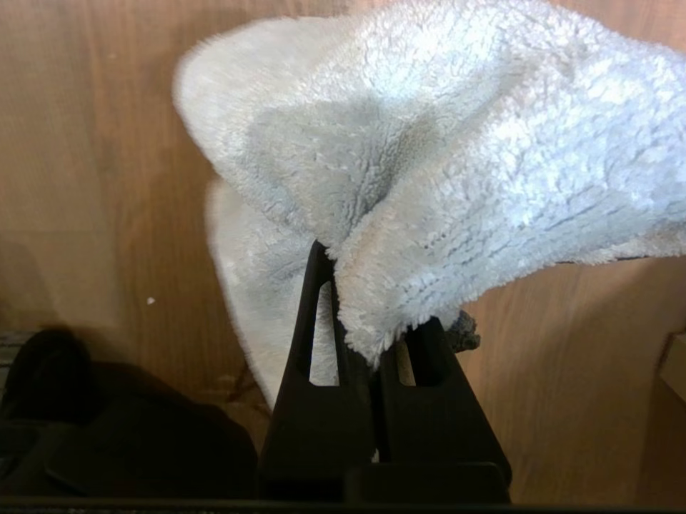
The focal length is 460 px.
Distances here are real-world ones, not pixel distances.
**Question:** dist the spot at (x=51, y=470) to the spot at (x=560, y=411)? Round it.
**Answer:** around 54 cm

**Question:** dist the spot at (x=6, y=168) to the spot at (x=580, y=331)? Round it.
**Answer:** around 63 cm

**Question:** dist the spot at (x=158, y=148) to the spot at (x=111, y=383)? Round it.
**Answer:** around 30 cm

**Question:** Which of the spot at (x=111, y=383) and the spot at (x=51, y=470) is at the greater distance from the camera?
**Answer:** the spot at (x=111, y=383)

